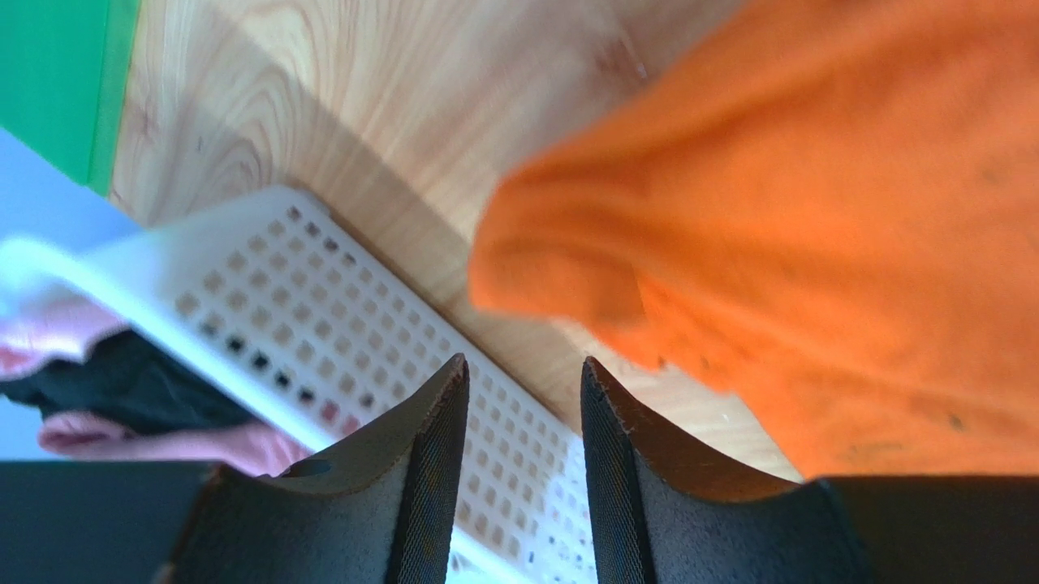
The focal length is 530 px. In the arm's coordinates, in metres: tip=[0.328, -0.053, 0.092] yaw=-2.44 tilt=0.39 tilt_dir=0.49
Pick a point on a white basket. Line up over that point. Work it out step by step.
White basket: at (316, 328)
Going straight down, the gripper lands at: (586, 246)
Error right in the image: about -0.099 m
Error up in the image: about -0.045 m
Image right, in the arm's axes = (cos(yaw), sin(yaw)) = (cos(-2.44), sin(-2.44)) = (-0.764, -0.645)
Image up, in the arm's axes = (-sin(yaw), cos(yaw)) = (0.645, -0.764)
Move = error right * image right + error up * image up = -0.099 * (-0.764, -0.645) + (-0.045) * (0.645, -0.764) = (0.047, 0.098) m
New position = tip + move = (0.328, -0.053) + (0.047, 0.098) = (0.375, 0.045) m
Length of the move = sqrt(0.047^2 + 0.098^2) = 0.109 m
Lined up before the move (within 0.02 m)? 0.109 >= 0.02, so no
